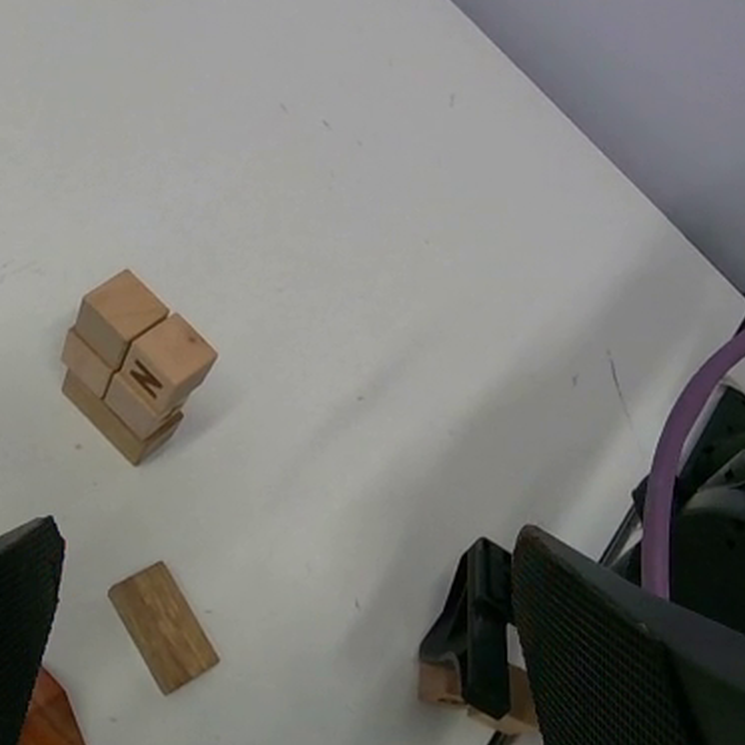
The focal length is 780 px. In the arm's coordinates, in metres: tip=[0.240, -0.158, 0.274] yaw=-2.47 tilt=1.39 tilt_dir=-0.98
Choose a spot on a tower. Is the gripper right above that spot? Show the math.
Tower: pixel (136, 364)
Where the gripper would land: (86, 725)
Error right in the image ≈ -0.010 m (measured parallel to the ground, though from here the point appears right of the landing spot)
Error up in the image ≈ 0.150 m
Image right, in the arm's axes = (cos(yaw), sin(yaw)) = (cos(-2.47), sin(-2.47)) = (-0.783, -0.622)
Image up, in the arm's axes = (-sin(yaw), cos(yaw)) = (0.622, -0.783)
Move = error right · image right + error up · image up = -0.010 · (-0.783, -0.622) + 0.150 · (0.622, -0.783) = (0.101, -0.111) m
Goal = tip + move = (0.240, -0.158) + (0.101, -0.111) = (0.341, -0.269) m
Length of the move = √(0.101² + (-0.111)²) = 0.150 m
Lined up (within 0.02 m)? 0.150 ≥ 0.02, so no
